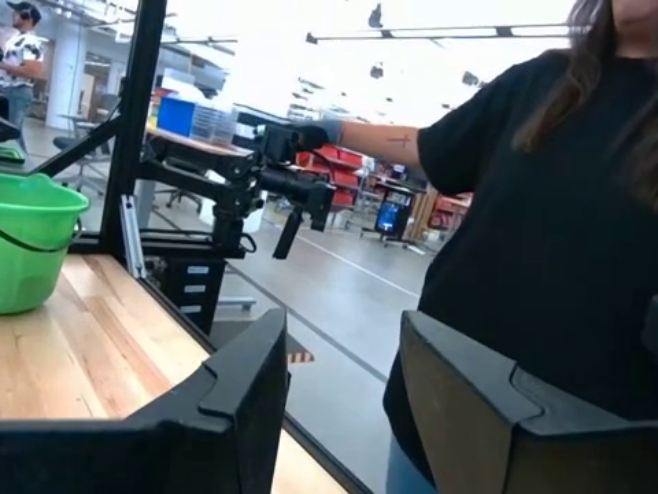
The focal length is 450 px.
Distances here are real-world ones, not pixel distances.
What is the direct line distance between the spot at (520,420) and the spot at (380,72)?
5.18 metres
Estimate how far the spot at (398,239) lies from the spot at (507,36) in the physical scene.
2.35 metres
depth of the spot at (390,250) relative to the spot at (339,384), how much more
2.88 metres
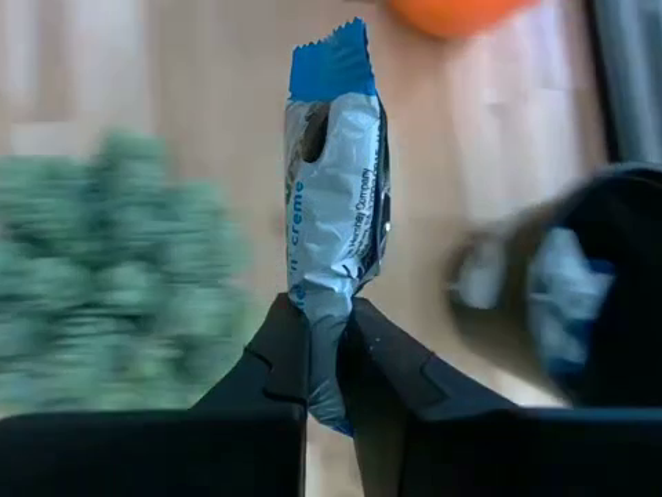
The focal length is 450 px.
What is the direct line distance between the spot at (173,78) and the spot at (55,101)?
0.08 metres
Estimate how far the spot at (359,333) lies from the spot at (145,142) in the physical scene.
0.16 metres
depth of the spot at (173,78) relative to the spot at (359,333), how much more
0.22 metres
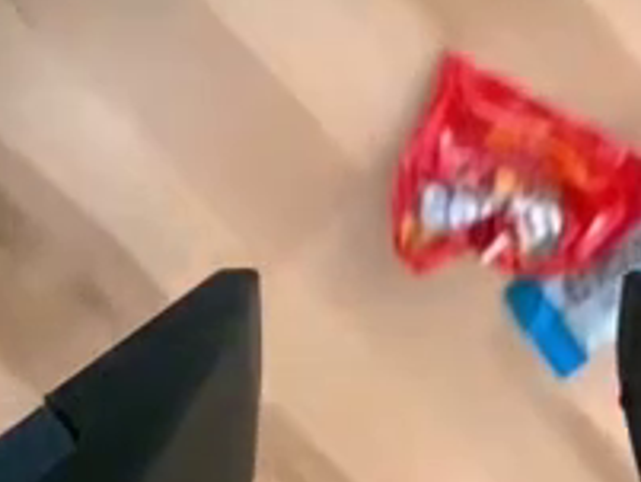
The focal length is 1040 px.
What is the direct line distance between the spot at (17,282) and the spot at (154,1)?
0.10 metres
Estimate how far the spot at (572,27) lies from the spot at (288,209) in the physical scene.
0.10 metres
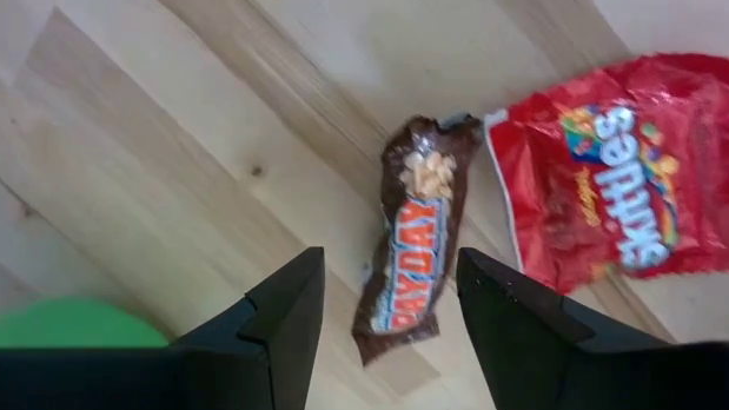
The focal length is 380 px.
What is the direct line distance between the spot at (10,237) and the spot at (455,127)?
0.22 metres
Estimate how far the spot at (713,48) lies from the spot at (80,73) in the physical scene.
0.22 metres
